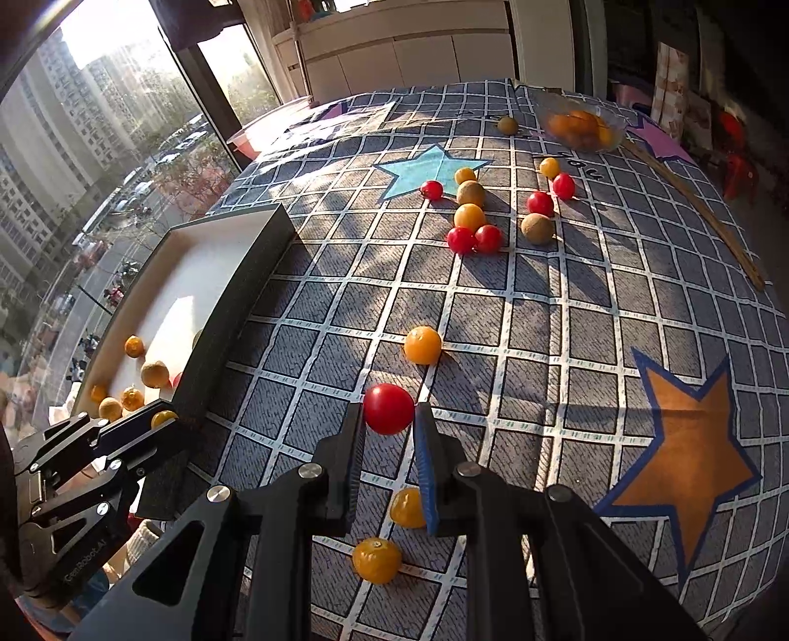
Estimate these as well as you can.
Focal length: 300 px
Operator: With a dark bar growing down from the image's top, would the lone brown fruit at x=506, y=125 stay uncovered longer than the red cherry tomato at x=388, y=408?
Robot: No
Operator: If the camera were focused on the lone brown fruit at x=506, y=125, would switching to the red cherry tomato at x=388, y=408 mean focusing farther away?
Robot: No
